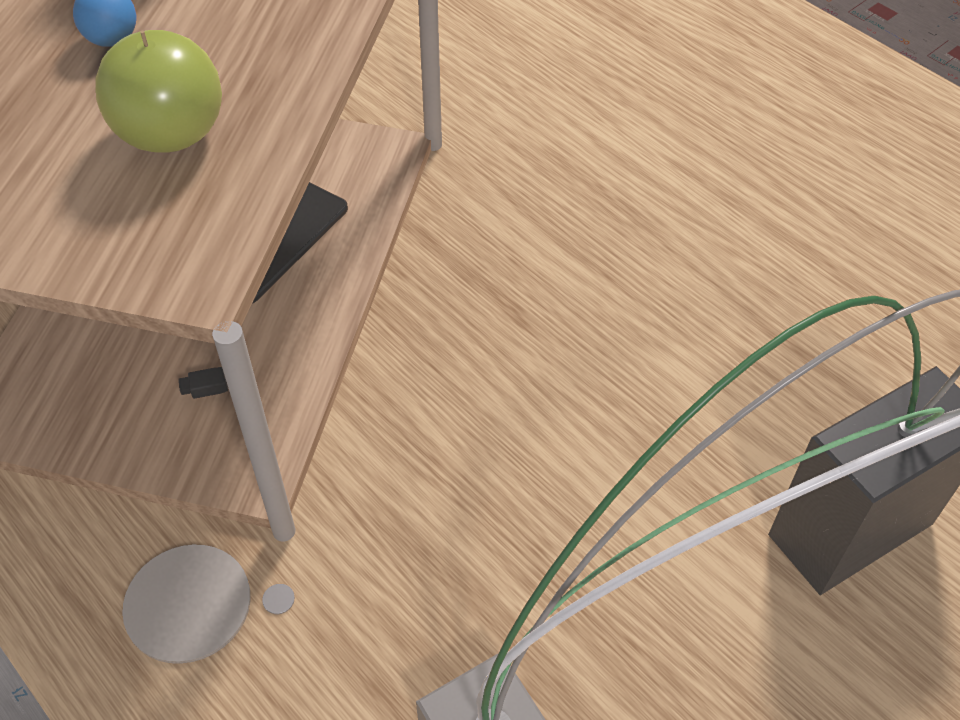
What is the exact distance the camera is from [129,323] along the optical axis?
0.662m

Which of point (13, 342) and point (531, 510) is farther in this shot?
point (13, 342)

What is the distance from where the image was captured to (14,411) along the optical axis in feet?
2.906

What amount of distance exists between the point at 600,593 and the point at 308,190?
1.822 feet

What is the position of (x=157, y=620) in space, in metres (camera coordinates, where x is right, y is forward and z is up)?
(-0.229, 0.790, -0.185)

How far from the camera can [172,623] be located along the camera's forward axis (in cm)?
78.8

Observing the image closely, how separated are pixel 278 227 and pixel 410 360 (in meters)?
0.262

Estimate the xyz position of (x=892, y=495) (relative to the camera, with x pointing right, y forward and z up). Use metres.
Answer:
(0.264, 0.710, -0.087)

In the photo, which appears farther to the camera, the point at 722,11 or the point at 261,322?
the point at 722,11

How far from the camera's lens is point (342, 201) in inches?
40.04

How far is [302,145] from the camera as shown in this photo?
0.741m

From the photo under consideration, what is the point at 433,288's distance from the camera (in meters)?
0.983

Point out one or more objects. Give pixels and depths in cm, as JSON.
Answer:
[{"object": "coaster", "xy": [186, 604], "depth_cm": 79.7}]

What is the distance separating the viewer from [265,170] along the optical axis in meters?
0.726

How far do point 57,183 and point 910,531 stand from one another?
644 millimetres

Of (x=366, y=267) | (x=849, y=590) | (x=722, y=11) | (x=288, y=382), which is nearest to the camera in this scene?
(x=849, y=590)

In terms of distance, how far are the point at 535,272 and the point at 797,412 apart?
10.15 inches

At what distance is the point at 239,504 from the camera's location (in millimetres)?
836
